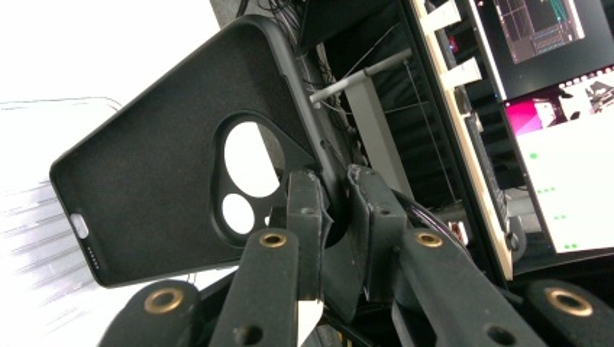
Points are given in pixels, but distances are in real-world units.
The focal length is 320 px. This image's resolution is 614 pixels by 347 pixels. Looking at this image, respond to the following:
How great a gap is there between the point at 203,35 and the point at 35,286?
0.261m

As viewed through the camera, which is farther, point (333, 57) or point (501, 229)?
point (333, 57)

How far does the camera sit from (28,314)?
0.159 m

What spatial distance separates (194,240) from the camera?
0.134m

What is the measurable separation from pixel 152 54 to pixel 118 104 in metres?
0.062

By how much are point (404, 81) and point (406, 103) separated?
0.384ft

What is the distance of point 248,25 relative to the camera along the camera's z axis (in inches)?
3.14

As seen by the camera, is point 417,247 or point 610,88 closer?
point 417,247

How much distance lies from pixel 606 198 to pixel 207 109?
1.458m

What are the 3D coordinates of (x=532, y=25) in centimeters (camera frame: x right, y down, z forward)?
(82.2, -54.0, 113.0)

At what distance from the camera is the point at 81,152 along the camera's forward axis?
5.88 inches

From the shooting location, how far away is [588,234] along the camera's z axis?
3.647 feet

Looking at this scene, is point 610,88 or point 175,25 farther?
point 610,88

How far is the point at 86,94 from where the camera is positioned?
0.691 ft

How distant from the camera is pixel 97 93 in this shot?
8.55 inches

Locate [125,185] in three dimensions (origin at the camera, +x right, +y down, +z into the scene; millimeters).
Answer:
(-83, 5, 144)

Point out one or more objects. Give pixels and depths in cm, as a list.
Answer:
- case [167,174]: 12.3 cm

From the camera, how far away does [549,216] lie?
3.828 feet
